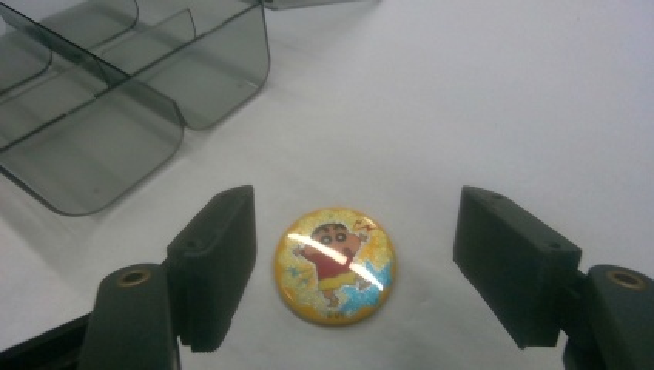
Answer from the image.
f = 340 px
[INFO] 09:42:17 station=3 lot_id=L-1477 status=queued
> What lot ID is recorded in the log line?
L-1477
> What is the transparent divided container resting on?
The transparent container is on a white surface.
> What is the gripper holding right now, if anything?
Nothing; its fingers are open.
> Pixel (494, 43) closer than the round yellow badge at (335, 262)? (Y/N)
N
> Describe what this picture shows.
A round badge with a cartoon character lies on a white surface between two dark gripper fingers, with a clear grey divided tray at the upper left.
